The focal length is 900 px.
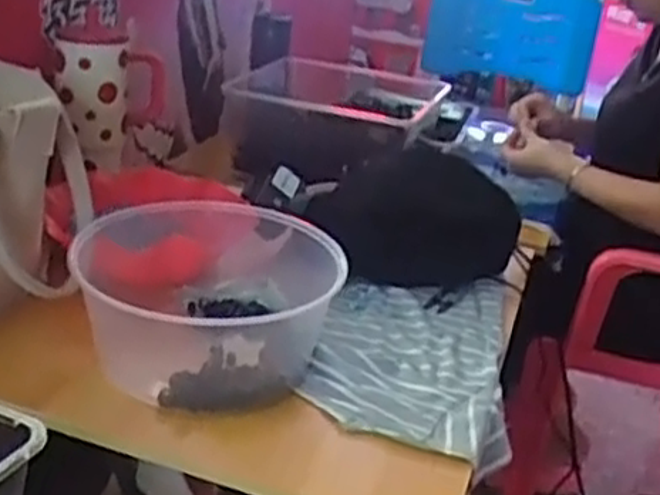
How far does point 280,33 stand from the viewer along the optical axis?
1.580 m

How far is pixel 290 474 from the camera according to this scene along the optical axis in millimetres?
653

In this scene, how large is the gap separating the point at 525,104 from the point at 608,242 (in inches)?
12.14

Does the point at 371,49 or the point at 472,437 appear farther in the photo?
the point at 371,49

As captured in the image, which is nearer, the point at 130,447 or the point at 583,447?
the point at 130,447

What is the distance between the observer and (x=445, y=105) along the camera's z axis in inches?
72.55

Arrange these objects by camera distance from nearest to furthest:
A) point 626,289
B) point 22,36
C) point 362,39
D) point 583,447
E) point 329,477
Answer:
point 329,477
point 22,36
point 626,289
point 583,447
point 362,39

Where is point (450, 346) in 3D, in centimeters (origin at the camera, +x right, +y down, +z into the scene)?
(11.3, 9.3, 86.1)

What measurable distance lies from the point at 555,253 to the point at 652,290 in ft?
0.483

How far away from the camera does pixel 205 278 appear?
885mm

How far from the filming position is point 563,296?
1.426 metres

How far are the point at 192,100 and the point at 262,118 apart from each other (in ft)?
0.452

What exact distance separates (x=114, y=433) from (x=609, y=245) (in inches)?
34.65

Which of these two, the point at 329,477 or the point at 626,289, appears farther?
the point at 626,289

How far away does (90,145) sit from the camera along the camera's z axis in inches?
42.37

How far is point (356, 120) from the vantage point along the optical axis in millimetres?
1289

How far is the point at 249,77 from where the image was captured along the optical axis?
1657mm

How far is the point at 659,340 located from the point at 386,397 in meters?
0.745

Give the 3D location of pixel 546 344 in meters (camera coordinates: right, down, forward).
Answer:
(0.321, 0.144, 1.361)

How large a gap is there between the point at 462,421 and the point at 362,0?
1.718m

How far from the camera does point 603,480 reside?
1.678 metres

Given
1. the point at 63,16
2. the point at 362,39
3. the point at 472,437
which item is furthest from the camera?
the point at 362,39

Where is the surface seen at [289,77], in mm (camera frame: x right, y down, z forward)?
(-75, -312, 1649)
